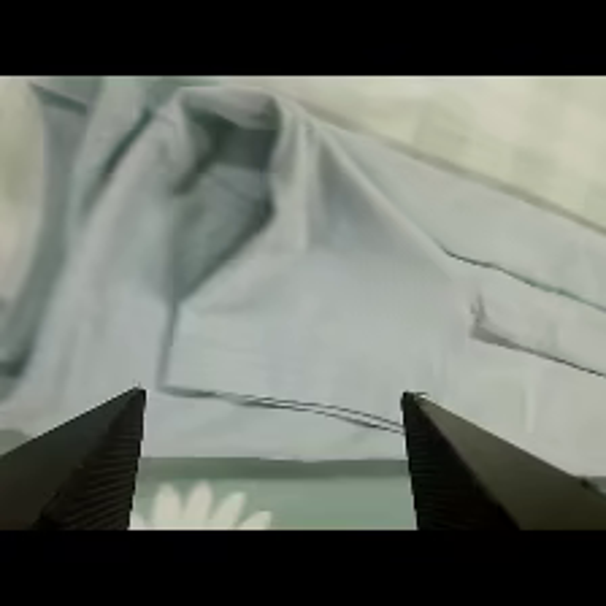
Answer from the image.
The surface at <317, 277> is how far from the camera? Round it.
35 centimetres

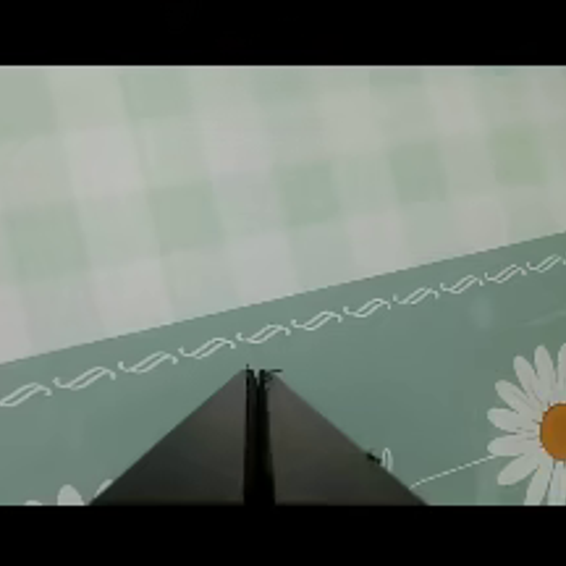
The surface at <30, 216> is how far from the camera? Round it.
34 centimetres

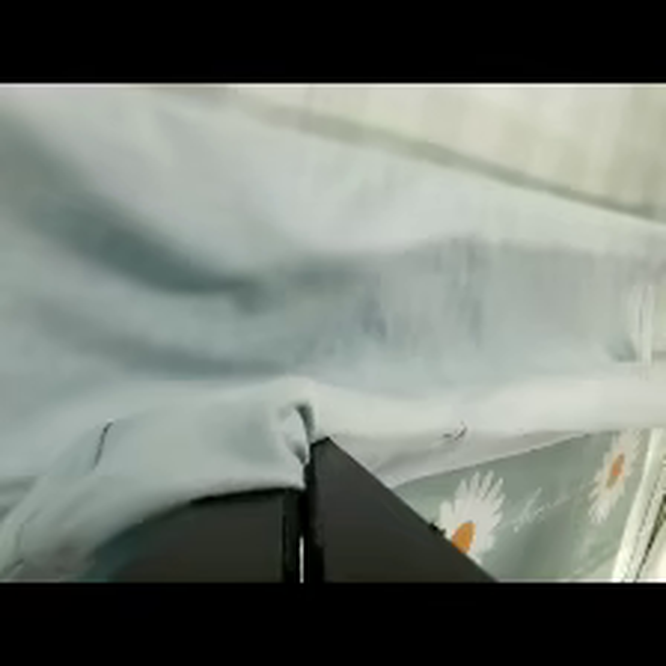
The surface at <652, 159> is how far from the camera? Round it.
55 centimetres

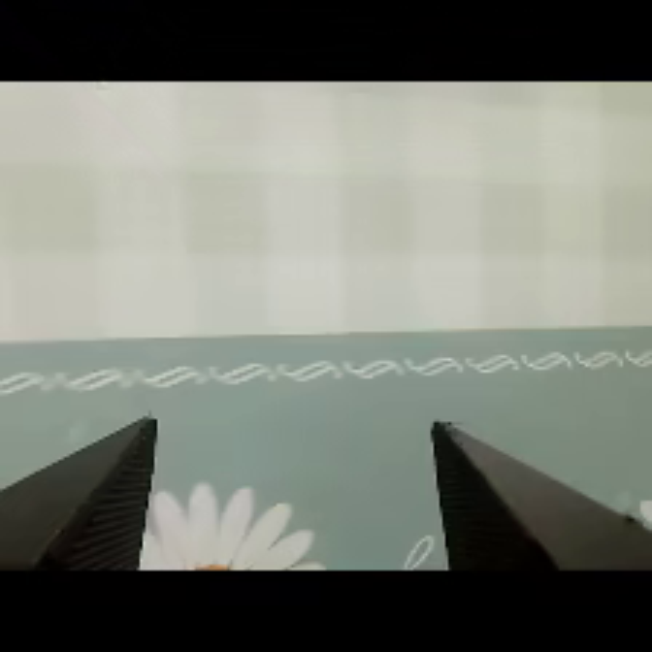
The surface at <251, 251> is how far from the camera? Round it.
34 centimetres

